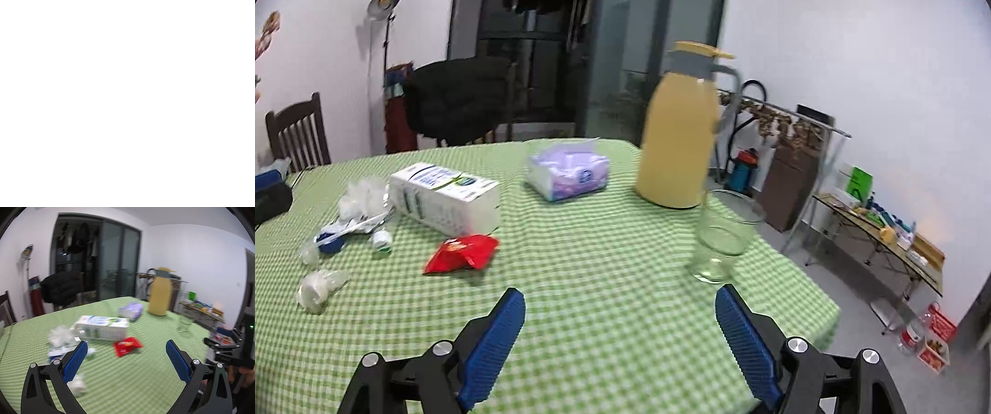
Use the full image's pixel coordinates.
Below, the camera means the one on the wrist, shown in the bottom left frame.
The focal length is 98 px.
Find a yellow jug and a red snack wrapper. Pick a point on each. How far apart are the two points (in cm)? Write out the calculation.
Yellow jug: at (159, 293), depth ≈ 56.7 cm
Red snack wrapper: at (127, 346), depth ≈ 33.1 cm
Gap in the image plane ≈ 31.2 cm
Depth gap = 56.7 - 33.1 = 23.6 cm
Straight-line distance = √(gap in the image plane² + depth gap²) = √(31.2² + 23.6²) = 39.1 cm
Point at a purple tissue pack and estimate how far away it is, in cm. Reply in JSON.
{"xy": [131, 310], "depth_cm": 51.1}
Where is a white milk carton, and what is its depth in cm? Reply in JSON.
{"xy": [102, 329], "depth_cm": 34.9}
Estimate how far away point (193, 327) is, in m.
0.518
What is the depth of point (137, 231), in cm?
209.6
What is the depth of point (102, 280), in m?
2.188
